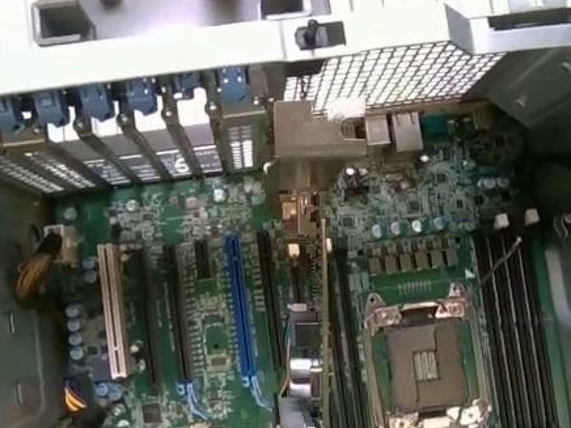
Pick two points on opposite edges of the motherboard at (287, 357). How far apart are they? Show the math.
True span ≈ 30.7 cm
Opposite edges: (93, 383), (554, 322)
Span in pixels = √((554 - 93)² + (383 - 322)²) = 465 px
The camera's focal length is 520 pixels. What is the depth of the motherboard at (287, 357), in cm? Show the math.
Depth = focal length × true span / span in pixels = 520 × 30.7 / 465 = 34.3 cm
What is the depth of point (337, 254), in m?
0.34
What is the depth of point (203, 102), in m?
0.24
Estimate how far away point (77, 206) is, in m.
0.35
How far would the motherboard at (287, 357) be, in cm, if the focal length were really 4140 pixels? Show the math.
Depth = focal length × true span / span in pixels = 4140 × 30.7 / 465 = 273.3 cm
